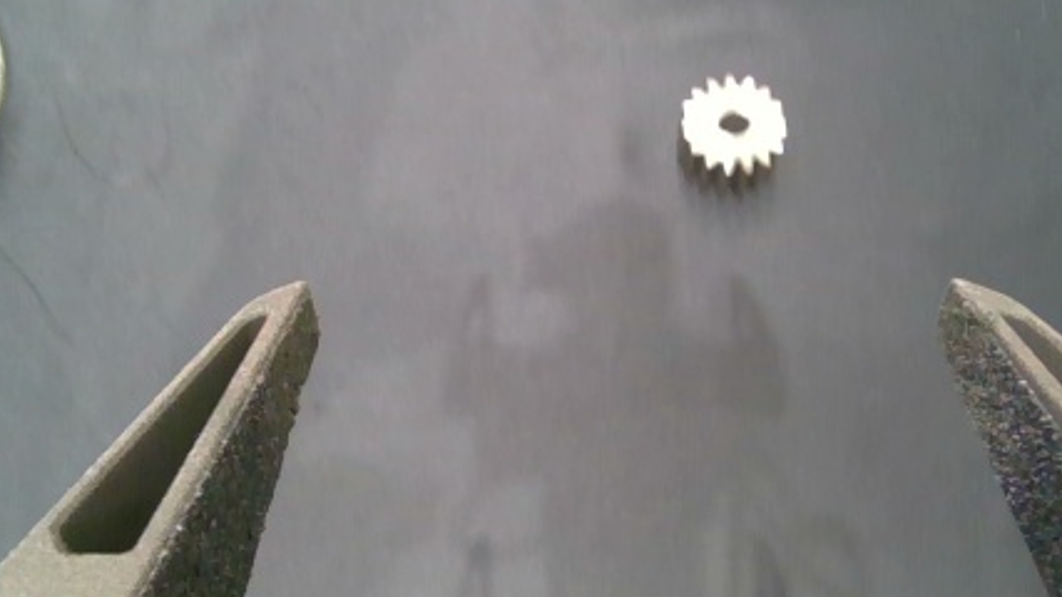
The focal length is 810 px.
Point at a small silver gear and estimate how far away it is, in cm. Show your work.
Pixel: (732, 115)
Edges: (682, 126), (784, 126)
Span in pixels = 784 - 682 = 102 px
Real span ≈ 4.1 cm
Depth = focal length × real span / span in pixels = 810 × 4.1 / 102 = 32.6 cm
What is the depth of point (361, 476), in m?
0.315
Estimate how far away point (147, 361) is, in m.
0.332
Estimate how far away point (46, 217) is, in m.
0.355
